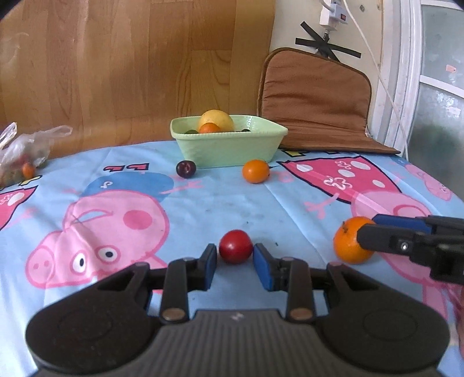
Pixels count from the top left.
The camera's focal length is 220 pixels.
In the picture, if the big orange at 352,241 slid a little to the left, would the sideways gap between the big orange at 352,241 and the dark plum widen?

no

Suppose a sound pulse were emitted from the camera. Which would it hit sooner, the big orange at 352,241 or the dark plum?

the big orange

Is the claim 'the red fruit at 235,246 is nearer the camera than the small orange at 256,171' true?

yes

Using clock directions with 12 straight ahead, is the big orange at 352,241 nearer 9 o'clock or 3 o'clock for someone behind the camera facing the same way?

3 o'clock

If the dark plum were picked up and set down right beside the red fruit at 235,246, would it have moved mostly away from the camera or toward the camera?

toward the camera

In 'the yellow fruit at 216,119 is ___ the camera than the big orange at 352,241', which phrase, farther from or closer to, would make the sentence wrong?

closer to

